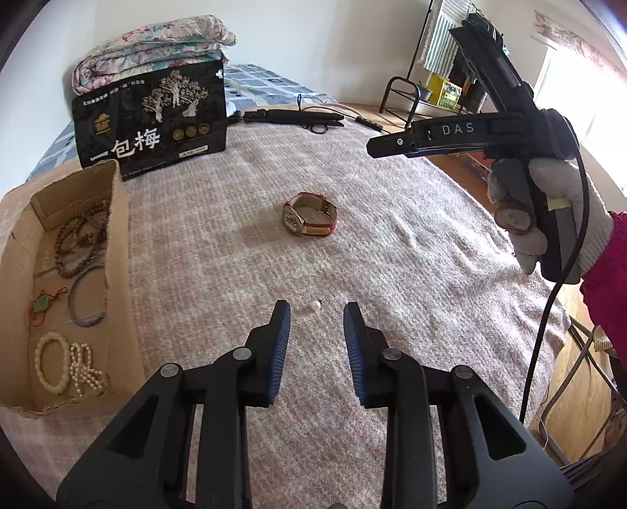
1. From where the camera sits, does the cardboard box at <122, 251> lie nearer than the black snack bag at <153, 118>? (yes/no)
Yes
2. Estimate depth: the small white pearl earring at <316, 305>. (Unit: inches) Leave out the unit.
8.0
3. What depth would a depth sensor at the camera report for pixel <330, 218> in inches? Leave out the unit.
11.0
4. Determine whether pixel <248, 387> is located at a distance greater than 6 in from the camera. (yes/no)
No
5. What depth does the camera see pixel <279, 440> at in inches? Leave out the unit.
5.0
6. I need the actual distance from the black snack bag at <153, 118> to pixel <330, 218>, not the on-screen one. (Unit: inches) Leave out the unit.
11.4
